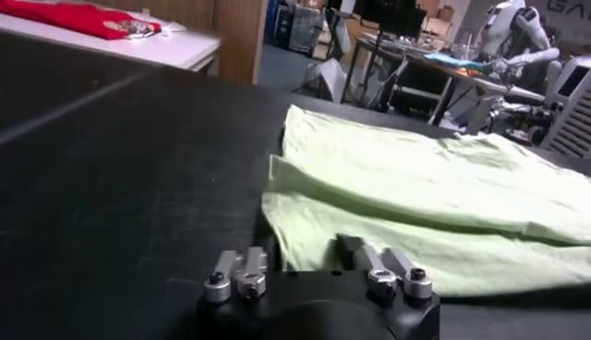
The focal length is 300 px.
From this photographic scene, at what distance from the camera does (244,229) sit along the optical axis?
241 millimetres

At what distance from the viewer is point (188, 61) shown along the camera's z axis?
2.273 ft

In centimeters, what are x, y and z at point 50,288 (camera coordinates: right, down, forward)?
(-13.6, 6.5, 16.7)

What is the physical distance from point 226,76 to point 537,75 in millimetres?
2526

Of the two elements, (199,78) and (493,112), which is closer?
(199,78)

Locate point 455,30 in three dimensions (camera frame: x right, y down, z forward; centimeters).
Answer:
(335.3, -294.7, 632.8)

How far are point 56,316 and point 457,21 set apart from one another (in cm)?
768.6

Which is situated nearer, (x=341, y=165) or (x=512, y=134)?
(x=341, y=165)

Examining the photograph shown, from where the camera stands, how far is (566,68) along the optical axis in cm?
167.1

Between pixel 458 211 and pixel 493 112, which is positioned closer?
pixel 458 211

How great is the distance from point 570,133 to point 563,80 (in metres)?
0.60

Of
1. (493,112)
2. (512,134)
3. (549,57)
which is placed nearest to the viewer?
(493,112)

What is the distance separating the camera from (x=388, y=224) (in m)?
0.27

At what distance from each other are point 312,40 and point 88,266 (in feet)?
20.12

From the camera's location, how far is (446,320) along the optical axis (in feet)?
0.66

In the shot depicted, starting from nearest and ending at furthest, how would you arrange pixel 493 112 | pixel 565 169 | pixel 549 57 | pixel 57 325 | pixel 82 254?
pixel 57 325 < pixel 82 254 < pixel 565 169 < pixel 493 112 < pixel 549 57

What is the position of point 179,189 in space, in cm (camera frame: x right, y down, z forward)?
(-10.2, 1.6, 26.6)

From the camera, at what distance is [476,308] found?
21.5 cm

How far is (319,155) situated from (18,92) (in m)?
0.36

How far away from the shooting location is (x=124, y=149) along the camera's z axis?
300 millimetres

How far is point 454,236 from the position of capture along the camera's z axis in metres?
0.27

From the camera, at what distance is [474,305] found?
22.4cm

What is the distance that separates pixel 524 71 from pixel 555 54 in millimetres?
234
